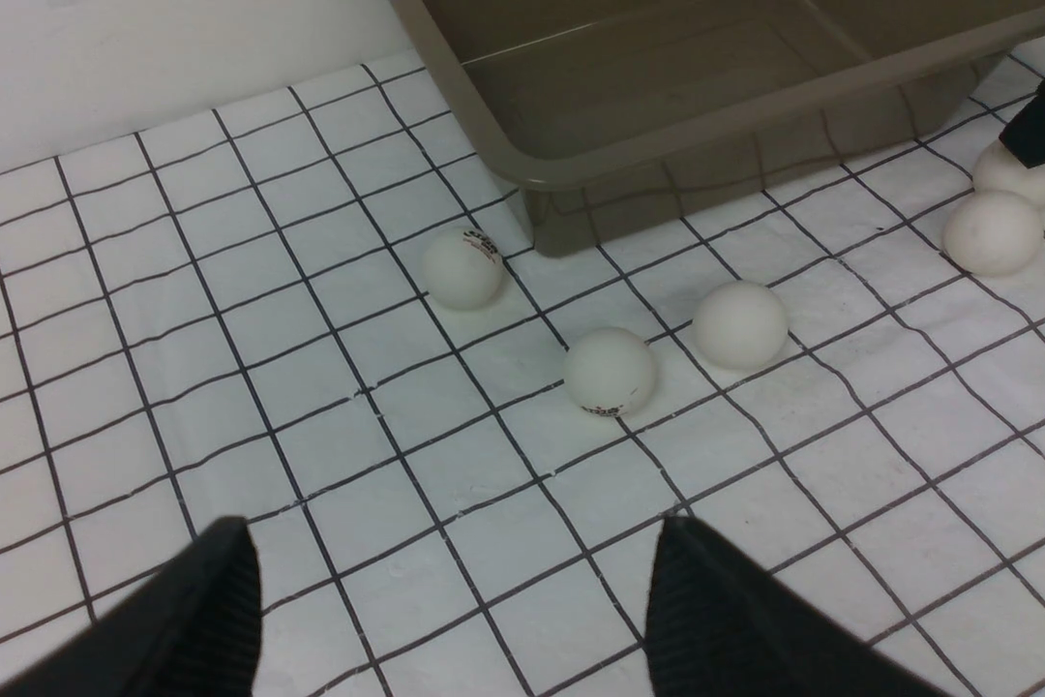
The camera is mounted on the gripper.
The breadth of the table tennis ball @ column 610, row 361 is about 4 cm.
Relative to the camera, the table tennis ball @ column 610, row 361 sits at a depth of 38 cm.
